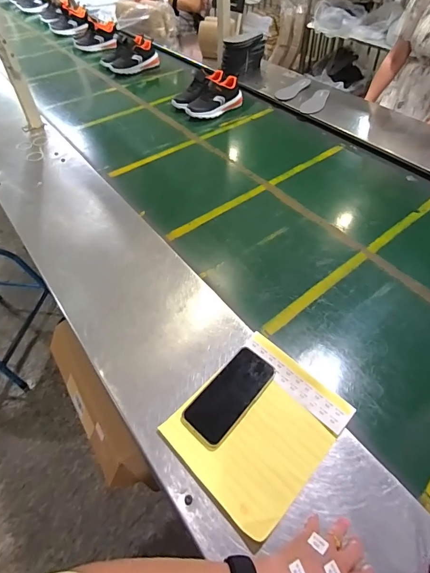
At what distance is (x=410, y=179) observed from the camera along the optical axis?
0.990m

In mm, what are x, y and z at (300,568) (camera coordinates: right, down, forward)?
(90, 291, 388)

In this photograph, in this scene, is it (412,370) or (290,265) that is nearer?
(412,370)

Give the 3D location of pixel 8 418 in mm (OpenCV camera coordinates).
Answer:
(-700, 442, 1256)

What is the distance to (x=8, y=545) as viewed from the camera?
40.92 inches

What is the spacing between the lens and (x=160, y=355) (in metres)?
0.664

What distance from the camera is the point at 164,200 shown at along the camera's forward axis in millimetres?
1035

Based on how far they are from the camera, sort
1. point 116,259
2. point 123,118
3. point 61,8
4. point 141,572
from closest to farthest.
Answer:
point 141,572 → point 116,259 → point 123,118 → point 61,8

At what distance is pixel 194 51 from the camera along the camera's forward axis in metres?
2.003

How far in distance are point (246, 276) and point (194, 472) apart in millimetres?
407

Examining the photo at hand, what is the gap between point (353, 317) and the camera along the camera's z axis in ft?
2.349

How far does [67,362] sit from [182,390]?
0.329 m

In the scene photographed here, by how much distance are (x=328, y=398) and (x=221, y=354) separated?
0.195 metres

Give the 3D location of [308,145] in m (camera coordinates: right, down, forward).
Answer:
(0.335, -0.504, 1.204)

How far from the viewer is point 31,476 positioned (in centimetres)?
114.4

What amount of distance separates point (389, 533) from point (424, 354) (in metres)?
0.309

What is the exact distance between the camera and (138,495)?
111.3 cm

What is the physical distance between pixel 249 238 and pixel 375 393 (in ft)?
1.444

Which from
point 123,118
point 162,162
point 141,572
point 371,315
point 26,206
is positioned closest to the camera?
point 141,572

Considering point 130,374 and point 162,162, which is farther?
point 162,162

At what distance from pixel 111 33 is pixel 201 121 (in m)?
0.861

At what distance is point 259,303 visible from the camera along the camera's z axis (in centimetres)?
74.9

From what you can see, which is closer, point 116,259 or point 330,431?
point 330,431
